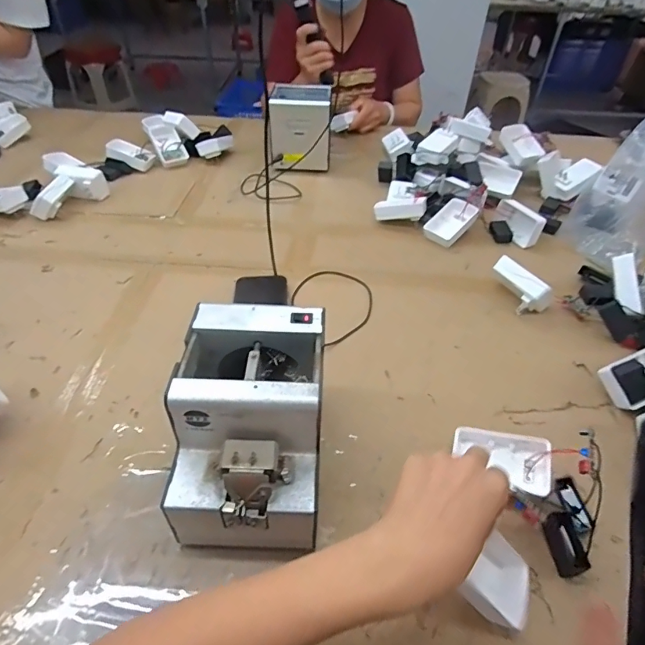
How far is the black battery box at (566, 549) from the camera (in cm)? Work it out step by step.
Endpoints: (552, 512), (577, 575)
Actual span ≈ 6.2 cm
Span in the image = √((577 − 552)² + (575 − 512)²) = 68 px
Focal length ≈ 440 px
Distance = focal length × actual span / span in the image = 440 × 6.2 / 68 = 40.1 cm
